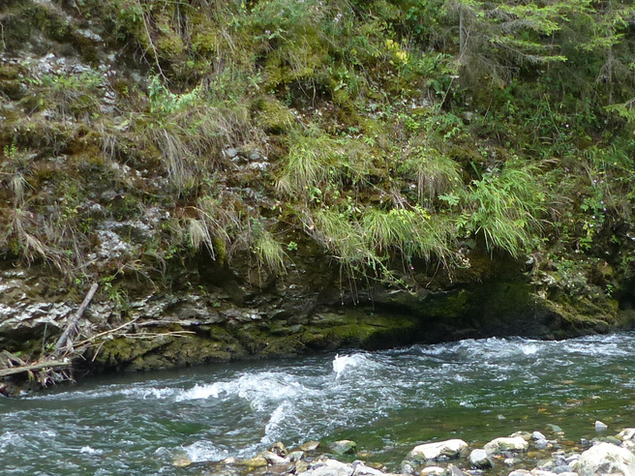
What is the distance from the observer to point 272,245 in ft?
29.5

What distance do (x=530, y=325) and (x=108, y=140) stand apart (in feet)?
17.9

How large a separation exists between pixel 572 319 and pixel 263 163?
4.29 m

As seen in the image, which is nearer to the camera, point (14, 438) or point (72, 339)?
point (14, 438)

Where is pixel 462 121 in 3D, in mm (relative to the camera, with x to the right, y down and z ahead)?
(1962, -1557, 10933)

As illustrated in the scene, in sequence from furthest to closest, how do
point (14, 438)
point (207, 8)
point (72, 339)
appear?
point (207, 8) > point (72, 339) > point (14, 438)

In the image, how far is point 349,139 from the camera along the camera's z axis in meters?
10.0

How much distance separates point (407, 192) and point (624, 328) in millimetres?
3522

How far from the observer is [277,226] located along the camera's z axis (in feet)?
30.5

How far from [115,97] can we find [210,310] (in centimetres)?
273

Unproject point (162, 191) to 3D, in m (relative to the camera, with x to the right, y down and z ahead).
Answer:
(-1.68, -0.51, 9.39)

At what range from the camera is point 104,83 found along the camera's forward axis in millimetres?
9948

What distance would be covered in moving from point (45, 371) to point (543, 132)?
23.2 ft

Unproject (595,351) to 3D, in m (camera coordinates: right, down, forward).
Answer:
(3.23, 1.32, 9.18)

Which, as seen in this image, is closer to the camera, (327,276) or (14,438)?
(14,438)

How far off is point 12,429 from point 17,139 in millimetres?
3574

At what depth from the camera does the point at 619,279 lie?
1063 centimetres

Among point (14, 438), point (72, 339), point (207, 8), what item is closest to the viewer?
point (14, 438)

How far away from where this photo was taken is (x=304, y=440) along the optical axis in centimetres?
641

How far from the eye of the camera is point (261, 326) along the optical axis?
31.1ft

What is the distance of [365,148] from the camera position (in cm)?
993

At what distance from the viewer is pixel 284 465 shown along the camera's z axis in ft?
19.3

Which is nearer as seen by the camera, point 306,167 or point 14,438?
point 14,438
